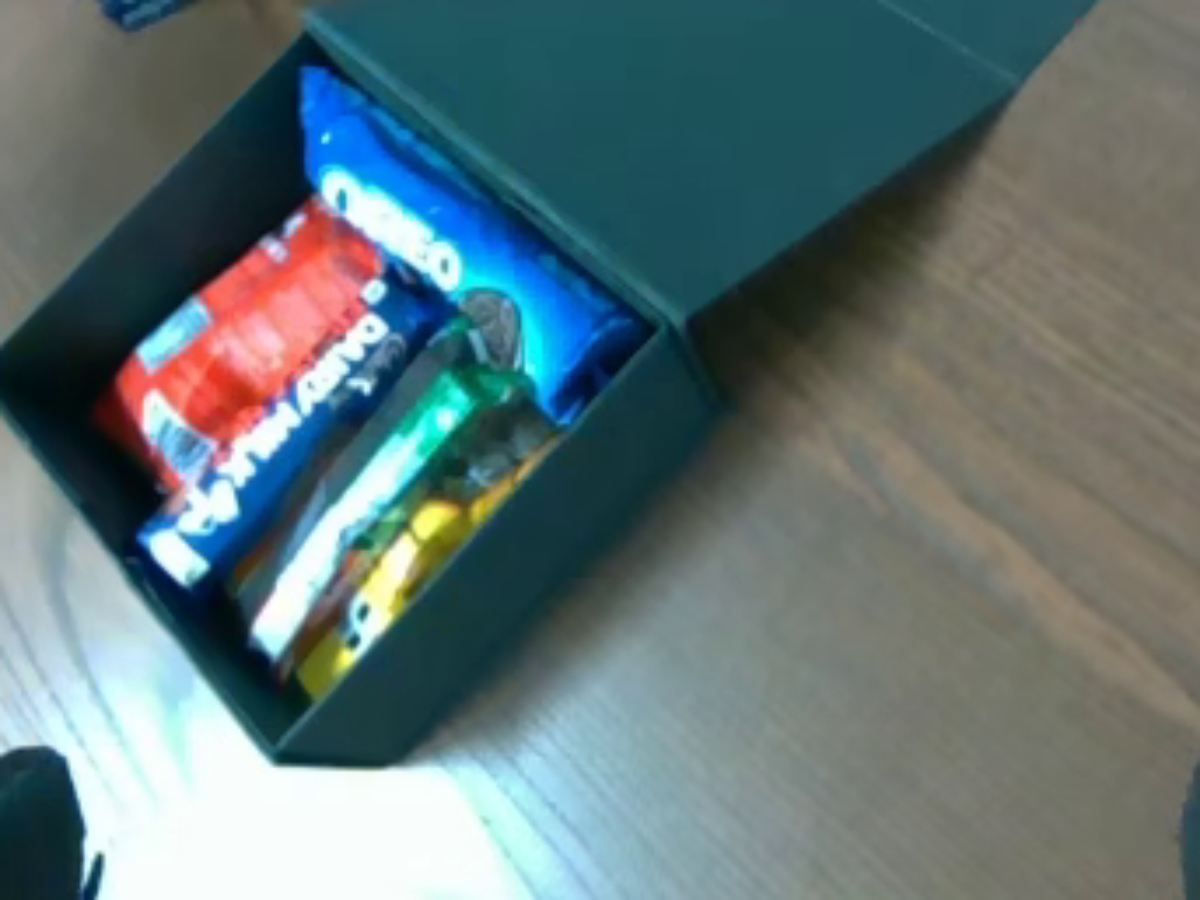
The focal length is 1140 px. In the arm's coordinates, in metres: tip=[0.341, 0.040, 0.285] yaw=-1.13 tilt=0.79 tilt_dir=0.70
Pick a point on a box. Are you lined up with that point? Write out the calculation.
Box: at (701, 50)
Where the gripper would land if lowered straight down: (846, 817)
Error right in the image: about -0.037 m
Error up in the image: about 0.269 m
Image right, in the arm's axes = (cos(yaw), sin(yaw)) = (cos(-1.13), sin(-1.13)) = (0.427, -0.904)
Image up, in the arm's axes = (-sin(yaw), cos(yaw)) = (0.904, 0.427)
Move = error right * image right + error up * image up = -0.037 * (0.427, -0.904) + 0.269 * (0.904, 0.427) = (0.227, 0.148) m
New position = tip + move = (0.341, 0.040) + (0.227, 0.148) = (0.568, 0.188) m
Distance to move = sqrt(0.227^2 + 0.148^2) = 0.271 m
Lined up (within 0.02 m)? 0.271 >= 0.02, so no
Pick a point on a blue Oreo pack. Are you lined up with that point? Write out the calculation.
Blue Oreo pack: at (561, 334)
Where the gripper would land if lowered straight down: (846, 817)
Error right in the image: about -0.075 m
Error up in the image: about 0.141 m
Image right, in the arm's axes = (cos(yaw), sin(yaw)) = (cos(-1.13), sin(-1.13)) = (0.427, -0.904)
Image up, in the arm's axes = (-sin(yaw), cos(yaw)) = (0.904, 0.427)
Move = error right * image right + error up * image up = -0.075 * (0.427, -0.904) + 0.141 * (0.904, 0.427) = (0.095, 0.128) m
New position = tip + move = (0.341, 0.040) + (0.095, 0.128) = (0.436, 0.168) m
Distance to move = sqrt(0.095^2 + 0.128^2) = 0.159 m
Lined up (within 0.02 m)? 0.159 >= 0.02, so no
